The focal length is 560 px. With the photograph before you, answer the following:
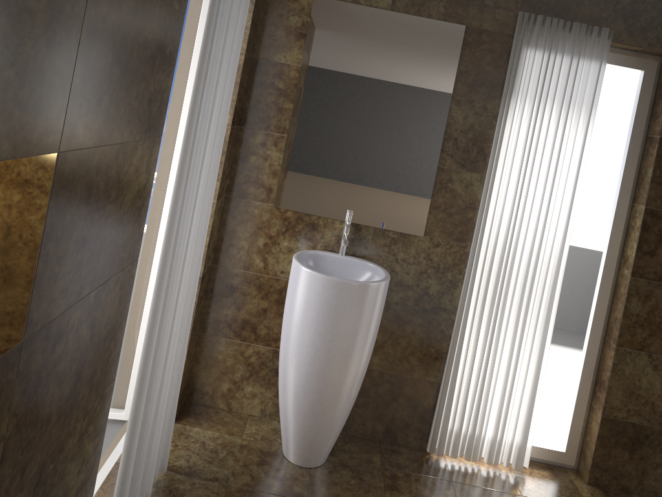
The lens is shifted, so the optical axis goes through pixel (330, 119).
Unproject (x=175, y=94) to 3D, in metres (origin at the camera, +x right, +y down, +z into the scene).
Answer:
(-0.72, -0.12, 2.58)

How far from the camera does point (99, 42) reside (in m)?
1.11

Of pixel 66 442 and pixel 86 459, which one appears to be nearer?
pixel 66 442

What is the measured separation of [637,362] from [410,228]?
132cm

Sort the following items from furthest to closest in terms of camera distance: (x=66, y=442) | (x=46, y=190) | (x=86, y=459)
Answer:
(x=86, y=459) > (x=66, y=442) > (x=46, y=190)

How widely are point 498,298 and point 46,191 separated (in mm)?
2332

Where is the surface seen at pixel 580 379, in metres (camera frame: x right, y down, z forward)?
(1.30, 1.35, 2.90)

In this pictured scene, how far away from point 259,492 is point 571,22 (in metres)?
2.55

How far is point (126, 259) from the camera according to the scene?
1518 mm

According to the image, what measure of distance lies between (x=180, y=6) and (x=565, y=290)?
505 centimetres

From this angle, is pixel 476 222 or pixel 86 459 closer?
pixel 86 459

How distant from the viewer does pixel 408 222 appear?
280cm

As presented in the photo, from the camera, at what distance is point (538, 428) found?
132 inches

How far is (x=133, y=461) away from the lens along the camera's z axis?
1.77 meters

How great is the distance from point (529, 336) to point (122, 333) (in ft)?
6.69

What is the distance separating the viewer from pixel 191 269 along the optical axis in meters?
2.14

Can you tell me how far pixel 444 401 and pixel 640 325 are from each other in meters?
1.05

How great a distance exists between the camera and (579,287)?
5361mm

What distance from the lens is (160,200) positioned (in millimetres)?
2590

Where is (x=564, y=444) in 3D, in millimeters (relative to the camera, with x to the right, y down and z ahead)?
(1226, 1705, 2940)

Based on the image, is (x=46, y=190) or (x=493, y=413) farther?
(x=493, y=413)

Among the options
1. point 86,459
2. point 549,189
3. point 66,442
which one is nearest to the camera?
point 66,442

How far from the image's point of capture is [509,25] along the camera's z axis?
110 inches
